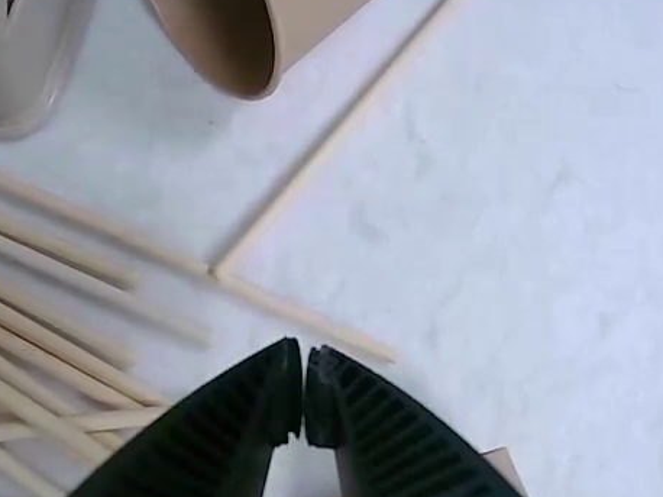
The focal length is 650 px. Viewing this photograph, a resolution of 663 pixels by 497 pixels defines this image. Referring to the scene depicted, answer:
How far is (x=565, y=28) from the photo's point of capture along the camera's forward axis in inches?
10.47

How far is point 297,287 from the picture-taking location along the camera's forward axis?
221mm

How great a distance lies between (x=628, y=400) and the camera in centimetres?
22.6

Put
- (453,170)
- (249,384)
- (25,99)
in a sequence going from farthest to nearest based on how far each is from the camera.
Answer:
1. (453,170)
2. (25,99)
3. (249,384)

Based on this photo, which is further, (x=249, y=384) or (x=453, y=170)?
(x=453, y=170)

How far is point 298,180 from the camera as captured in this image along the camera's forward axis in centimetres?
22.9

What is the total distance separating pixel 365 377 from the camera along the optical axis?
0.122 meters

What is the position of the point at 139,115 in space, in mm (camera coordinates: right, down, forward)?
(-66, -46, 230)

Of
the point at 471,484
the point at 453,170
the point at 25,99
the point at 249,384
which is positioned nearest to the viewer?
the point at 471,484

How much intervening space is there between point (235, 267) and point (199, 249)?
0.044 ft

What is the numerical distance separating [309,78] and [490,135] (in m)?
0.071

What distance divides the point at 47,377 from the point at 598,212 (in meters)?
0.200

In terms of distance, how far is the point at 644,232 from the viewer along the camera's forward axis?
24.5cm

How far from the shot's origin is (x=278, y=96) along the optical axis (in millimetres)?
239

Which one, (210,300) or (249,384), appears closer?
(249,384)

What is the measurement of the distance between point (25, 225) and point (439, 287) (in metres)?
0.138

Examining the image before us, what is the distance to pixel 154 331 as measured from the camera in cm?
21.0

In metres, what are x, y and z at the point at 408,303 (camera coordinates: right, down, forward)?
(0.027, 0.019, 0.225)

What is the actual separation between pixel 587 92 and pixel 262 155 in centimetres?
13.1

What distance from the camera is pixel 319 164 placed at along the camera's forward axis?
233mm

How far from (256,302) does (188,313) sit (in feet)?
0.073

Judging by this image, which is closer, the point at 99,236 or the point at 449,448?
the point at 449,448

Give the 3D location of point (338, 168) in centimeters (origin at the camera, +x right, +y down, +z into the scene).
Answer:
(0.2, -2.8, 23.5)
